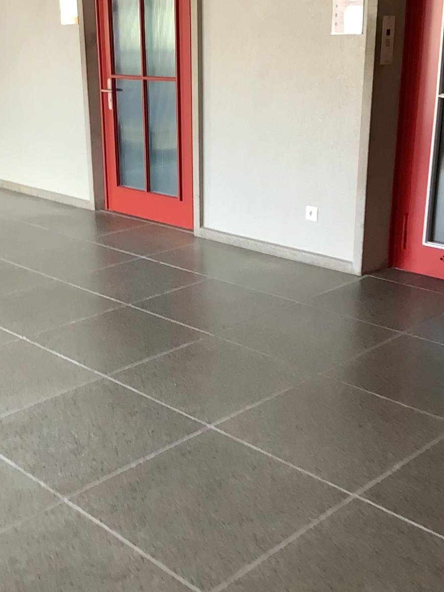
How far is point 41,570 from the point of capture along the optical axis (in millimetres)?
2262

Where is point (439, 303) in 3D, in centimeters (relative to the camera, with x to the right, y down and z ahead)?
(120, 4, 444)

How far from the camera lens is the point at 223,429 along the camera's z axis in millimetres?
3069

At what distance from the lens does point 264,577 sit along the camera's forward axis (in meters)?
2.24

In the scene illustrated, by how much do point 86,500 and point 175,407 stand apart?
0.73m

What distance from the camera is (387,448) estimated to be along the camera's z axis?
294 cm

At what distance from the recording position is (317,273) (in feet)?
16.1

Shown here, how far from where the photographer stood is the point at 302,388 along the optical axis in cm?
342

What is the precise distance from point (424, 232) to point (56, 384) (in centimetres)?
254

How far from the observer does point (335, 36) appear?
184 inches

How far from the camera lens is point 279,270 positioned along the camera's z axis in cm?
496

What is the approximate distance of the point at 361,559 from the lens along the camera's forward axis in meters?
2.32

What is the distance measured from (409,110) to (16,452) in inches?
119

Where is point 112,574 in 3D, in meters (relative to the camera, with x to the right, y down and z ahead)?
(-0.31, 0.79, 2.25)

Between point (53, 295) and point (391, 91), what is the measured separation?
228cm

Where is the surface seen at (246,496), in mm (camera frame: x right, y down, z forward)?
(80, 665, 2634)

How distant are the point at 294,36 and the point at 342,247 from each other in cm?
132
